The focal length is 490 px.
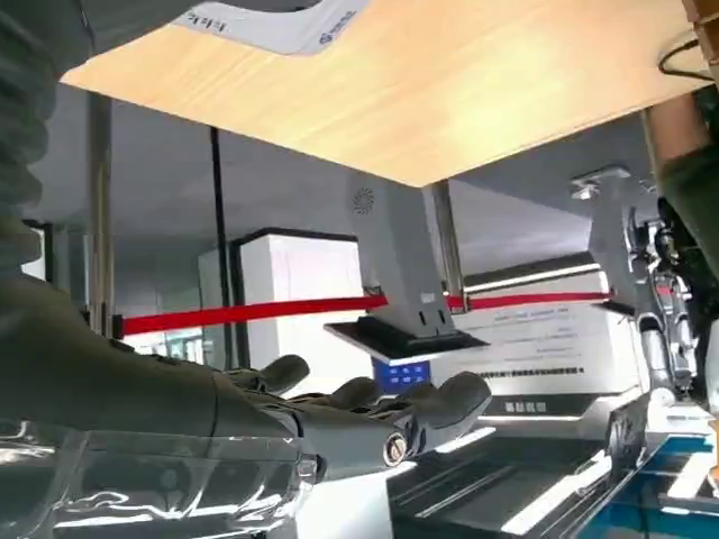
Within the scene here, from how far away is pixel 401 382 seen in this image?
8535 mm

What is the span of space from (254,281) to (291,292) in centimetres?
32.1

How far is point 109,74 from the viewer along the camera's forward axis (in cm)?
38.9

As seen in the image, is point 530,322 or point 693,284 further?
point 530,322

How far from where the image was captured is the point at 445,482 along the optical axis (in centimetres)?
639.6

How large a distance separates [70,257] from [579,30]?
3436mm

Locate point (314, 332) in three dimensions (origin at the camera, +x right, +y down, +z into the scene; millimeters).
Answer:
(-359, 504, 3857)

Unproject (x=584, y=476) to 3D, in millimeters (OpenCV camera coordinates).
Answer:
(2209, 2035, 4670)

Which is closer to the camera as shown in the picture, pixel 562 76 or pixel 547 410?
pixel 562 76

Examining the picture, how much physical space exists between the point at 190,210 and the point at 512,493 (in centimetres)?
521.7

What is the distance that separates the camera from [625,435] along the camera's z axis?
471.5 cm

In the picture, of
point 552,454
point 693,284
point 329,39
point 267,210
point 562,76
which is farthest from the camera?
point 552,454

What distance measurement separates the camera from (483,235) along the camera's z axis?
5017 mm

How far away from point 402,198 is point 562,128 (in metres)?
1.019

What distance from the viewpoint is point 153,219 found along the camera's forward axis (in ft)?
10.612

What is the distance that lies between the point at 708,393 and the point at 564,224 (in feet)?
11.311

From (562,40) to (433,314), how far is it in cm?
117.4

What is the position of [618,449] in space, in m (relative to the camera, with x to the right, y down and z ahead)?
(2.524, 1.759, 4.635)

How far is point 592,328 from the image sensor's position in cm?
706.0

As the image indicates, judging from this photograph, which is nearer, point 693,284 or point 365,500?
point 693,284

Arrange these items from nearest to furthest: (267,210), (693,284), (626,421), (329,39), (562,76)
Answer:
(329,39)
(562,76)
(693,284)
(267,210)
(626,421)

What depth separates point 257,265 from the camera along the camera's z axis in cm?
383.5

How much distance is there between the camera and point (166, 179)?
102.98 inches
